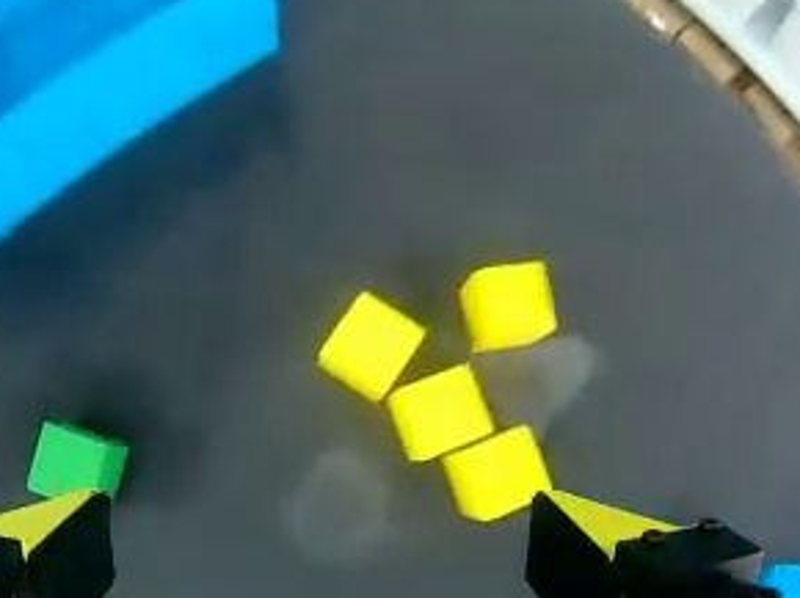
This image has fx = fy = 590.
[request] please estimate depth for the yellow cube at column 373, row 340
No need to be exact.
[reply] 222 mm
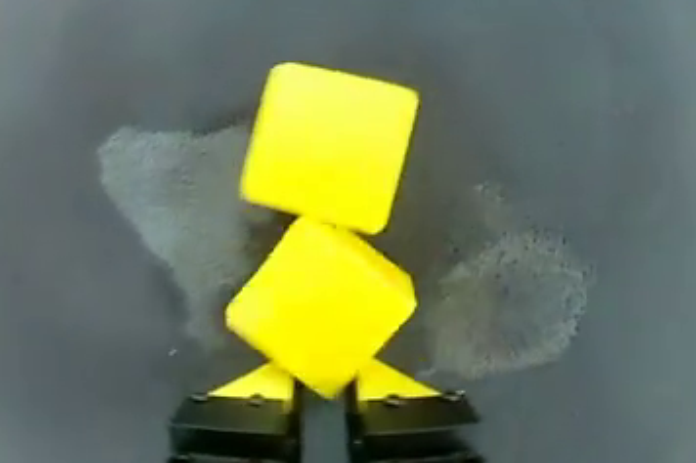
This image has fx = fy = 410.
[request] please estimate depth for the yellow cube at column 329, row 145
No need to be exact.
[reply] 84 mm
